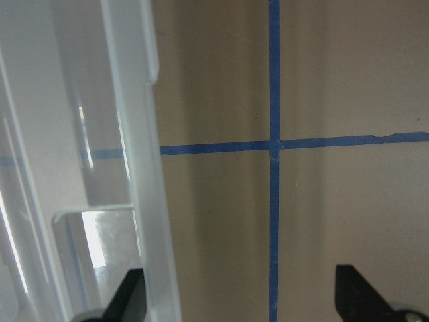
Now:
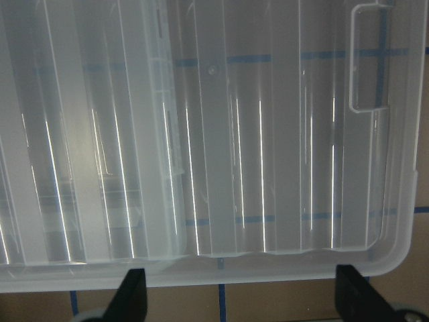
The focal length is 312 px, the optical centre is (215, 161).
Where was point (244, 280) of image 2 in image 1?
out of view
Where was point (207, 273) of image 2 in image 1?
out of view
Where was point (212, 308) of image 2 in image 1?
out of view
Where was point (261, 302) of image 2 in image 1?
out of view
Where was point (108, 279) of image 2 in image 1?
out of view
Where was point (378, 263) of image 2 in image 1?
out of view
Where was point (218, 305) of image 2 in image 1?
out of view
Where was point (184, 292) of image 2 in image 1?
out of view
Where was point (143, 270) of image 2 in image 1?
on the gripper
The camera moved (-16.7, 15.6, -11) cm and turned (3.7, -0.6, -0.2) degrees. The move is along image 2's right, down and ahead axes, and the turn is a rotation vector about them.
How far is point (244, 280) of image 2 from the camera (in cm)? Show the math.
Same point in image 1: out of view, so can't triangulate
Depth by eye ≈ 30.3 cm
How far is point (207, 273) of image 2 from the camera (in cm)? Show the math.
Same point in image 1: out of view, so can't triangulate
Depth by eye ≈ 31.3 cm
